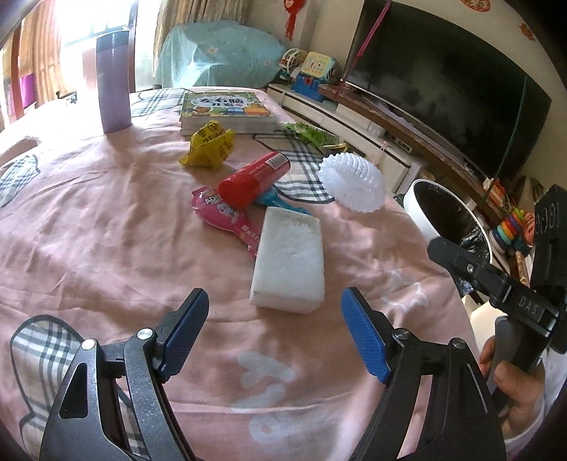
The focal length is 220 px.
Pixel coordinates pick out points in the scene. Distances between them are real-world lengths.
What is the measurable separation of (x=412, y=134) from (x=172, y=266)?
1.166m

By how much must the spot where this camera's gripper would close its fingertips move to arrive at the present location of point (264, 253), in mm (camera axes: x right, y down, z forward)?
(-6, -20, 23)

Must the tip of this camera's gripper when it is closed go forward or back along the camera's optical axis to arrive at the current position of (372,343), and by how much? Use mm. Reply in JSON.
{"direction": "back", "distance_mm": 59}

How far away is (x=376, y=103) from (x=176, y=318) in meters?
1.417

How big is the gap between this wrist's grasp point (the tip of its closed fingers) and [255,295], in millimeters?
15

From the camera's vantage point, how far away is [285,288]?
140mm

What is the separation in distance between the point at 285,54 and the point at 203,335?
70.29 inches

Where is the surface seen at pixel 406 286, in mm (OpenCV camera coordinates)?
(141, 56, 194)

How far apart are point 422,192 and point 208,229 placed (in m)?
0.374

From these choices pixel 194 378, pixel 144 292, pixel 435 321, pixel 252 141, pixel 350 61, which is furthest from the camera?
pixel 350 61

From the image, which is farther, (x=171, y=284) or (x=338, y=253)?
(x=338, y=253)

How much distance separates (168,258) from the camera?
0.169 m

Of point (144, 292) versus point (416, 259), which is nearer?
point (144, 292)

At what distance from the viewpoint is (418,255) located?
0.222m

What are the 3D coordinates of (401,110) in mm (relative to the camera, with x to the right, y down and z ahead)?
(737, -700, 950)

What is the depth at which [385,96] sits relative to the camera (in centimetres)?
100.1

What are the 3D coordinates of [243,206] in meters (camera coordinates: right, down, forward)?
(-0.027, -0.024, 0.197)

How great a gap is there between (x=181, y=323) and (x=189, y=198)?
0.163m

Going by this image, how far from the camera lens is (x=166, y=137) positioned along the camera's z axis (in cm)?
28.8

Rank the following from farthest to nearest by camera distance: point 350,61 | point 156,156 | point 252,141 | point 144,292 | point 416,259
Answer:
1. point 350,61
2. point 252,141
3. point 156,156
4. point 416,259
5. point 144,292

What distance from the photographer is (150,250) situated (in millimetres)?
170

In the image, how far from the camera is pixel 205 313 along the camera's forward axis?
0.106m

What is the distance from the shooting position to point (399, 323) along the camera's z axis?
0.513ft

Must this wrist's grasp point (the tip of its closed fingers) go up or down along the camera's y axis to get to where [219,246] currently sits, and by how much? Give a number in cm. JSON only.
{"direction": "up", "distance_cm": 2.3}

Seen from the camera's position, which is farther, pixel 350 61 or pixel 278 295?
pixel 350 61

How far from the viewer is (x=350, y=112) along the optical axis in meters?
1.064

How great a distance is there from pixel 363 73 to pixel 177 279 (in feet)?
4.935
